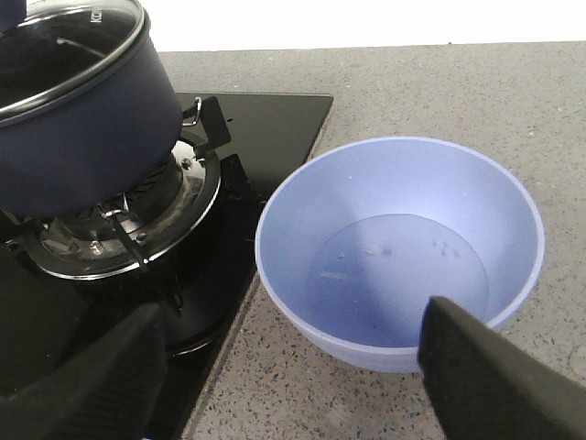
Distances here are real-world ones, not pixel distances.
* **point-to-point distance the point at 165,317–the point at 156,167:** 10.8 cm
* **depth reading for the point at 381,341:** 26.5 cm
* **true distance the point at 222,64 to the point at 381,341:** 42.0 cm
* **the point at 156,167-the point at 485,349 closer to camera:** The point at 485,349
